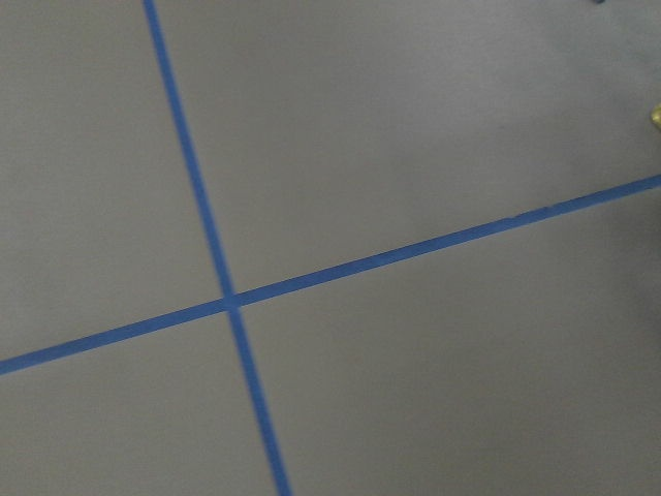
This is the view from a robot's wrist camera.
- distance camera to the point at (136,55): 417mm
- range to the point at (265,305): 390mm
- measured depth of the point at (279,238): 395mm
- distance camera to the point at (572,151): 384mm
- the point at (9,212) range from camera: 413mm
- the point at (31,369) depth (from camera): 396mm
